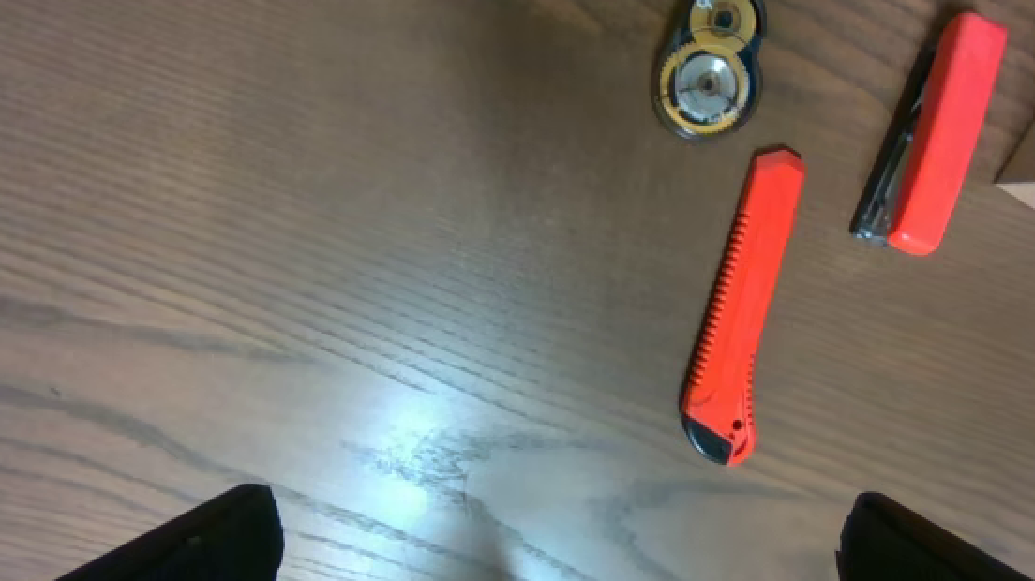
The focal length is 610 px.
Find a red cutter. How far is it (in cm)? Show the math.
Location: (717, 398)
Endpoints: (711, 457), (768, 152)
Span in pixels = √((768 − 711)² + (457 − 152)²) = 310 px
Real span ≈ 14.4 cm
Distance from the camera = focal length × real span / span in pixels = 610 × 14.4 / 310 = 28.3 cm
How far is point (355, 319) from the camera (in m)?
0.282
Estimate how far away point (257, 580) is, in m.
0.090
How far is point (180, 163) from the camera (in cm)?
26.7
